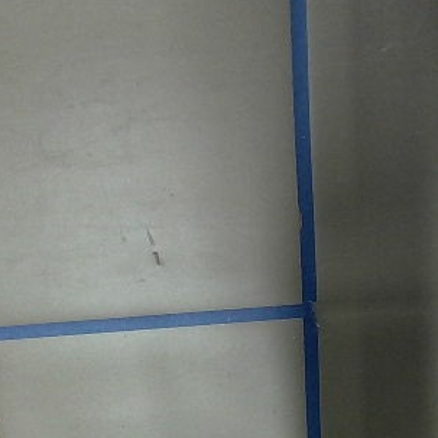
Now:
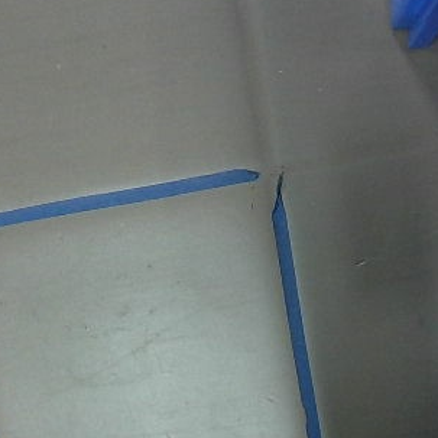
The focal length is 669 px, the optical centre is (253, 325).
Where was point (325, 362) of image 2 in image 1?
[329, 160]
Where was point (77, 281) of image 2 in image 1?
[52, 36]
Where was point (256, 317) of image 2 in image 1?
[258, 101]
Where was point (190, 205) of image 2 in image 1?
out of view
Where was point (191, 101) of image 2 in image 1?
out of view
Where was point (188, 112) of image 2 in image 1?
out of view
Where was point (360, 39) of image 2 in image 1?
out of view
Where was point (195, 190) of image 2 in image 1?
out of view
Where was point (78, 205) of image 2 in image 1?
out of view
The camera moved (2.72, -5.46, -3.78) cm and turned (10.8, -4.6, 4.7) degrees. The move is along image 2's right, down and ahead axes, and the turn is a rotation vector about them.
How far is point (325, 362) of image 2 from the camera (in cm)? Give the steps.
In image 1: (329, 160)
Lens distortion: small
With the camera's turn undone = (329, 160) rotated by (-10.8, 4.6, -4.7) degrees = (373, 280)
Parallax in y = 280 - 362 = -82 px
Pixels from centre = 280 - 325 = -45 px
Depth = (focal length * move down - pixels from centre * move ahead) / parallax = (669 * (-5.46) - (-45) * (-3.78)) / (-82) = (-3652.74 - 170.1) / (-82) = -3822.84 / (-82) = 46.6 cm
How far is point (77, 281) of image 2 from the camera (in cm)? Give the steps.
In image 1: (52, 36)
Lens distortion: small
With the camera's turn undone = (52, 36) rotated by (-10.8, 4.6, -4.7) degrees = (103, 194)
Parallax in y = 194 - 281 = -87 px
Pixels from centre = 194 - 325 = -131 px
Depth = (focal length * move down - pixels from centre * move ahead) / parallax = (669 * (-5.46) - (-131) * (-3.78)) / (-87) = (-3652.74 - 495.18) / (-87) = -4147.92 / (-87) = 47.7 cm
